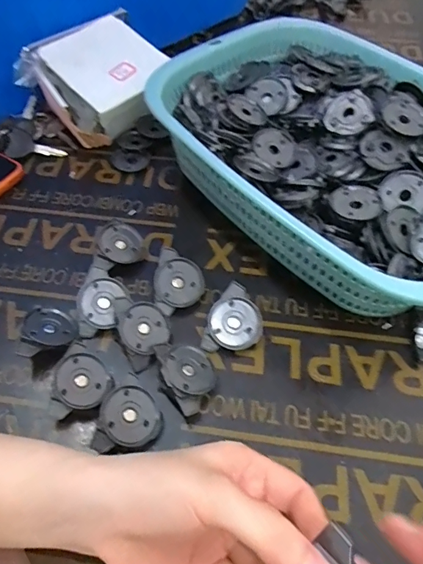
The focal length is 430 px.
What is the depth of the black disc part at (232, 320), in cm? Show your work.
Edges: (232, 281), (232, 351)
True size ≈ 5.8 cm
Apparent size = 351 - 281 = 70 px
Depth = focal length · true size / apparent size = 430 · 5.8 / 70 = 35.6 cm
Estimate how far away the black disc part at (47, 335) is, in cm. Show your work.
Edges: (19, 334), (78, 334)
True size ≈ 4.9 cm
Apparent size = 78 - 19 = 59 px
Depth = focal length · true size / apparent size = 430 · 4.9 / 59 = 35.7 cm
